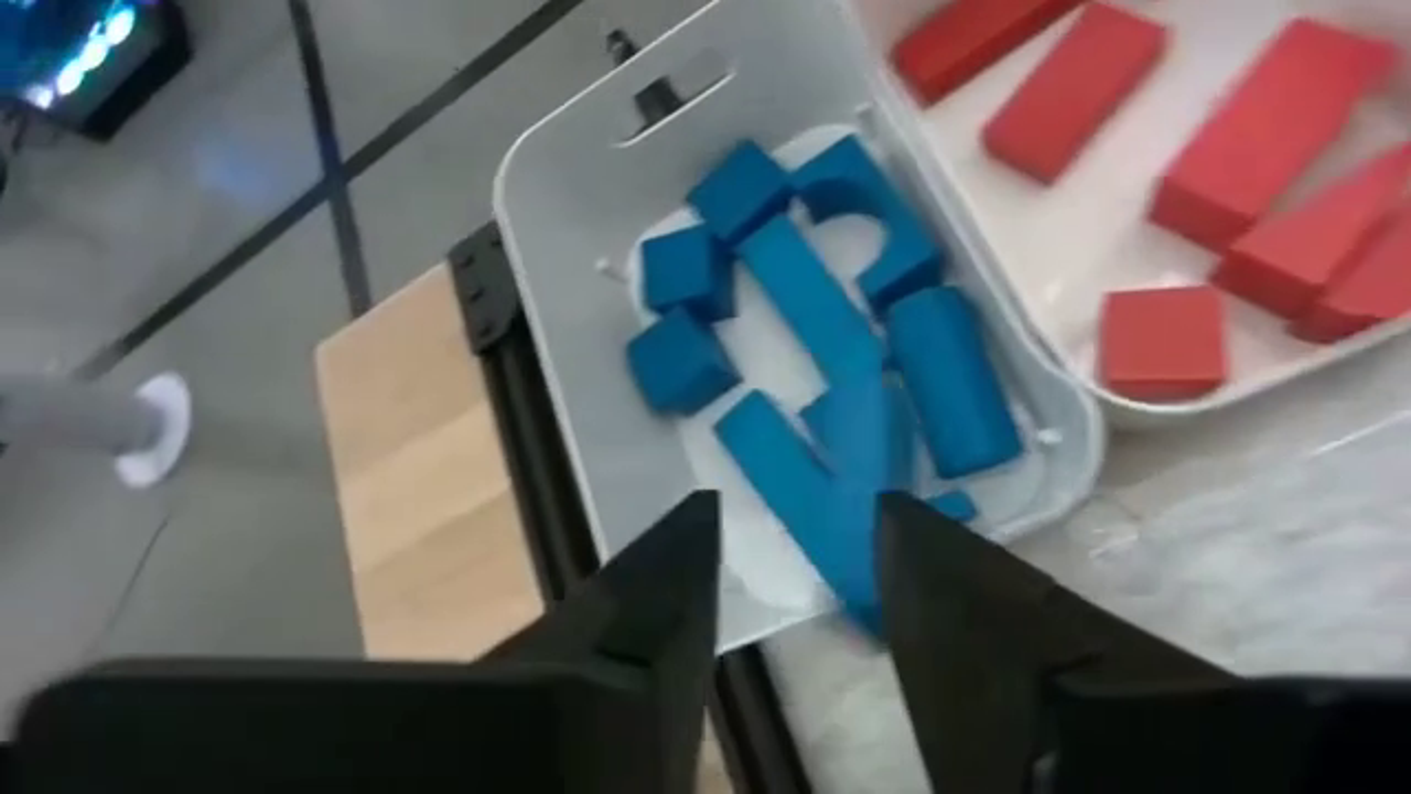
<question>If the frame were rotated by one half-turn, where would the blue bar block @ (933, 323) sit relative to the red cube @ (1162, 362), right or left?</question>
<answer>right</answer>
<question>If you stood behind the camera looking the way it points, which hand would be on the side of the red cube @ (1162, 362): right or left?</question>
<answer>right</answer>
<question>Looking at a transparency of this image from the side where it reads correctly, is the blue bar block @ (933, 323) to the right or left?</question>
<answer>right</answer>
